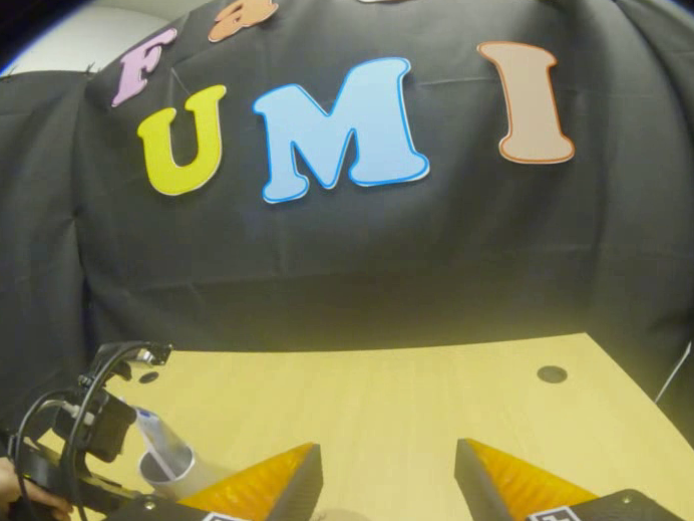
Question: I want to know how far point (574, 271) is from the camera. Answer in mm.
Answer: About 523 mm from the camera.

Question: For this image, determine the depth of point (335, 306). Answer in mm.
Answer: The camera is 697 mm from point (335, 306).

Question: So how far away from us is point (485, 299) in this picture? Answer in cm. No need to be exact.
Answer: The camera is 59 cm from point (485, 299).

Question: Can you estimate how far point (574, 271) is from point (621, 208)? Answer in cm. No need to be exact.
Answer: ~18 cm

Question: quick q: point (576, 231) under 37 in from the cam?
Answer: Yes

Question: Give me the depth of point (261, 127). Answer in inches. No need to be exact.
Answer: It's roughly 26 in from the lens.

